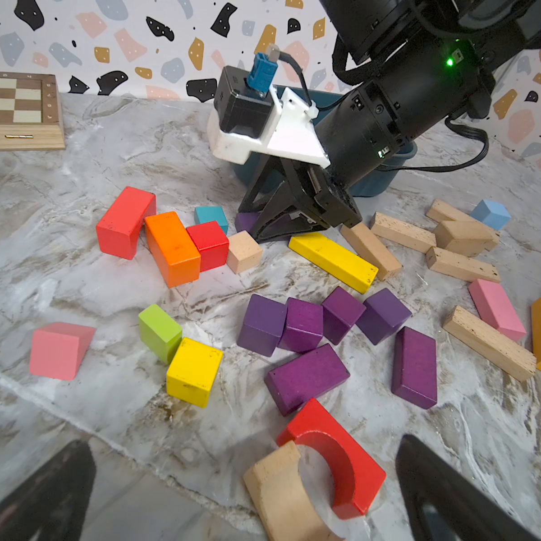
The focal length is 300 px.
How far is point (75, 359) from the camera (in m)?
0.201
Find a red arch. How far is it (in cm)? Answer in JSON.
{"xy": [337, 449], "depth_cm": 18.5}
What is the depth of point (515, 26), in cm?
16.5
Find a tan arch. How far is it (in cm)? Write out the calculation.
Pixel: (279, 492)
Edge pixels: (260, 519), (308, 495)
Size in the image = √((308 − 260)² + (519 − 495)²) = 54 px
Real size ≈ 3.1 cm
Distance = focal length × real size ÷ size in the image = 300 × 3.1 ÷ 54 = 17.2 cm
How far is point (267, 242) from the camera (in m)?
0.324
